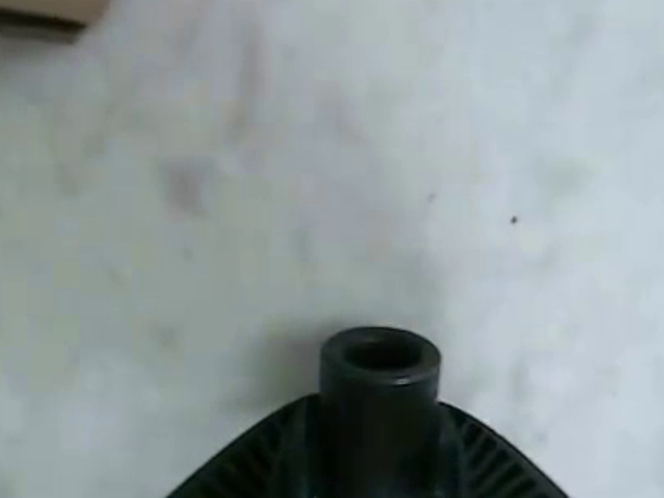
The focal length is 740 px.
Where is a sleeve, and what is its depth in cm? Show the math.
Position in the image: (378, 487)
Opposite edges: (316, 446), (443, 446)
Span in pixels = 443 − 316 = 127 px
Physical span ≈ 2.0 cm
Depth = focal length × physical span / span in pixels = 740 × 2.0 / 127 = 11.7 cm
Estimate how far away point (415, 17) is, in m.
0.108
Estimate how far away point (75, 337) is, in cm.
12.2
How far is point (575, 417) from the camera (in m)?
0.129
